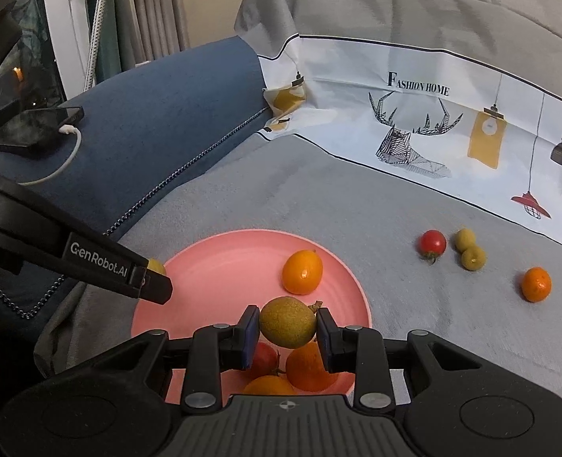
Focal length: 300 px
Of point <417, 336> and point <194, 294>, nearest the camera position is point <417, 336>.
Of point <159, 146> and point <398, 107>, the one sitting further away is point <398, 107>.
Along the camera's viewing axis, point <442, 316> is 0.240 meters out.
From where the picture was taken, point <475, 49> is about 0.358 meters away.
